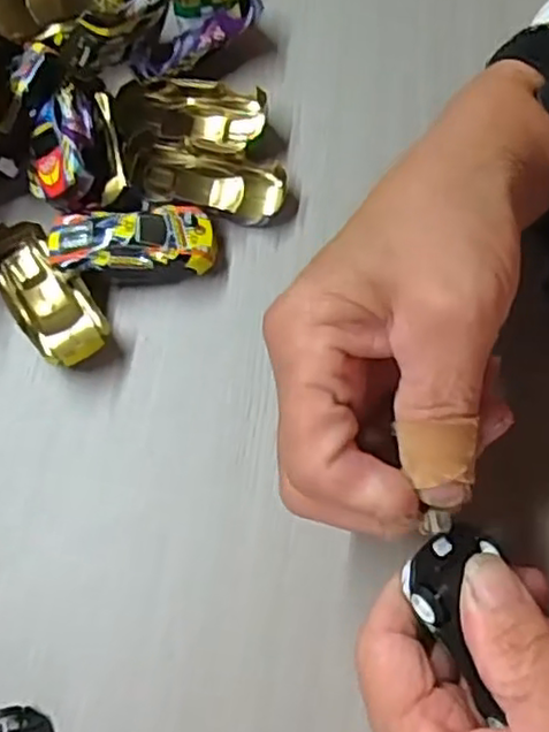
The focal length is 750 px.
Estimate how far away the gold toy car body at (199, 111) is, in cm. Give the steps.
Edge pixels: (114, 104), (266, 122)
Physical size ≈ 6.5 cm
Size in pixels = sqrt((266 - 114)^2 + (122 - 104)^2) = 153 px
Distance from the camera = focal length * physical size / size in pixels = 750 * 6.5 / 153 = 31.9 cm
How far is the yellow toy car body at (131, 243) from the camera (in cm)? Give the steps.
Edge pixels: (46, 237), (218, 241)
Physical size ≈ 6.8 cm
Size in pixels = sqrt((218 - 46)^2 + (241 - 237)^2) = 172 px
Distance from the camera = focal length * physical size / size in pixels = 750 * 6.8 / 172 = 29.7 cm
